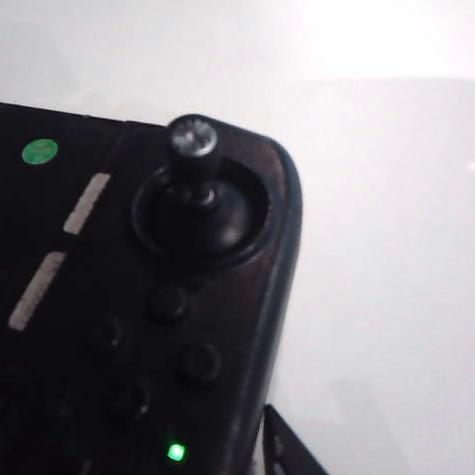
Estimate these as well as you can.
Which side, right or left, should the arm veer to deliberately nudge the remote control?
Options: left | right
Answer: left
For someone looking through this camera's viewfinder, is the remote control on their right or left?
Options: right | left
Answer: left
